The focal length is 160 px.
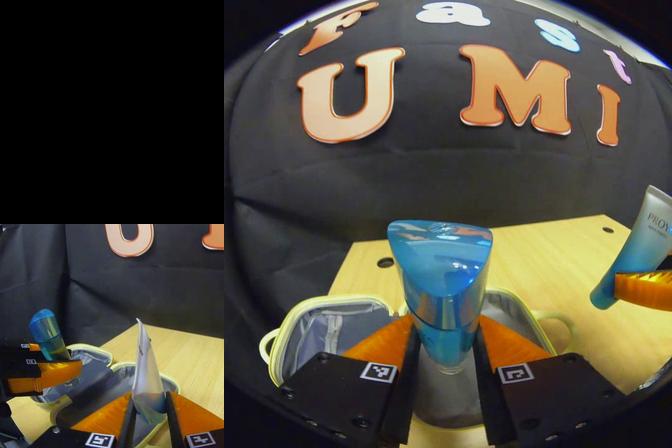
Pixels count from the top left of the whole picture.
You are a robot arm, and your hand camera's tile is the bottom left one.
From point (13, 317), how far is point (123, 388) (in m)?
0.671

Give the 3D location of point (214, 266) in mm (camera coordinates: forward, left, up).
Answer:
(371, -303, 241)

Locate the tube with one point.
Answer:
[146, 377]

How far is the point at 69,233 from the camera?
0.701 metres

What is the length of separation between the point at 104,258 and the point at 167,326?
17.58 inches

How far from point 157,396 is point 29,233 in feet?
2.857

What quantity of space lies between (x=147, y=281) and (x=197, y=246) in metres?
0.253

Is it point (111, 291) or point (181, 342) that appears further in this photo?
point (111, 291)

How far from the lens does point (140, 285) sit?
61.2 centimetres

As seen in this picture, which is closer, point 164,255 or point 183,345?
point 164,255

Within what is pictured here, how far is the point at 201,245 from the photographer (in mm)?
356

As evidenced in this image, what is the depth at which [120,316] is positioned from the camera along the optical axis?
0.783 m

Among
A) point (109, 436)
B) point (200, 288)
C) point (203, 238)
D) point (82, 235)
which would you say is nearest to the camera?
point (109, 436)

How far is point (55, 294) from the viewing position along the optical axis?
2.547 feet

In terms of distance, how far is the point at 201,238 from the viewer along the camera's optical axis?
0.341 m

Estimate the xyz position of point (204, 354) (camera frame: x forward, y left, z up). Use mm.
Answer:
(471, -304, -76)

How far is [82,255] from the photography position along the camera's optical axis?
2.380ft

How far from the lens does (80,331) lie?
0.912 metres
